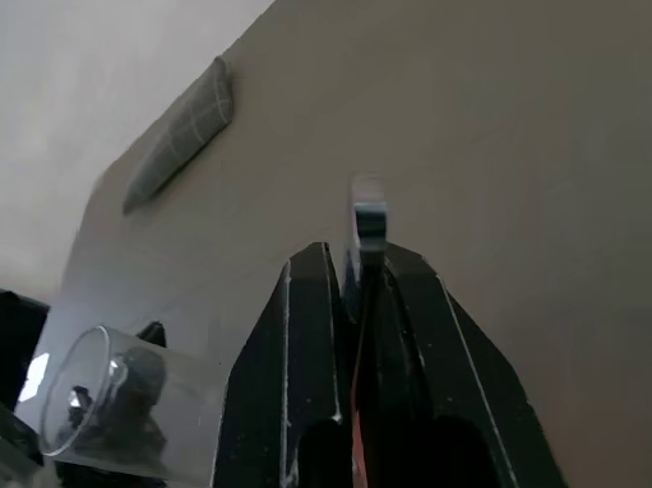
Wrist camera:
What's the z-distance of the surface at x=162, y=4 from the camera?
83.7 centimeters

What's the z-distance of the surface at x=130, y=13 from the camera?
84.8 centimeters

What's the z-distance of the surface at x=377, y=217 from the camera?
6.8 centimeters

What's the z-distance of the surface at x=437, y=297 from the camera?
7.3 centimeters

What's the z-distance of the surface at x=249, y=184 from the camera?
46.7 centimeters

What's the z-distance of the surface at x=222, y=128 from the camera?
56.1 centimeters

